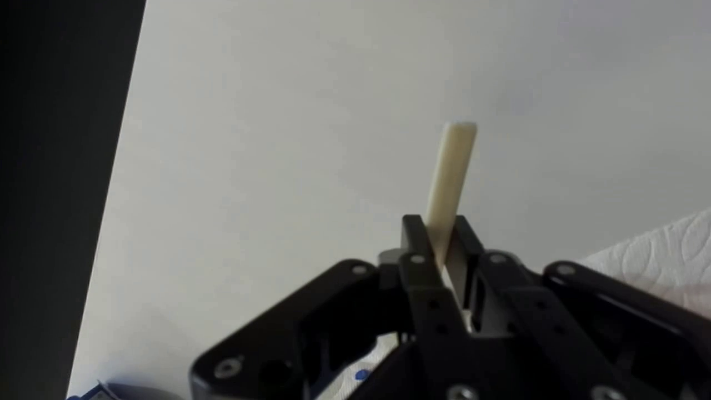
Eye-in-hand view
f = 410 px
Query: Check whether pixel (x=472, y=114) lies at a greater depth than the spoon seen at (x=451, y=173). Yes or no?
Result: Yes.
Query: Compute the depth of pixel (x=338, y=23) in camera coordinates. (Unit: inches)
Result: Around 8.0 in.
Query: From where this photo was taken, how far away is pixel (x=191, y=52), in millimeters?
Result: Around 223 mm.
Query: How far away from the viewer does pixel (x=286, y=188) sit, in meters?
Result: Around 0.226 m.
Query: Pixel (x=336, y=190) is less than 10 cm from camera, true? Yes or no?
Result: No.
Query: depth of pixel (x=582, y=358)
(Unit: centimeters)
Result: Around 7.8 cm.
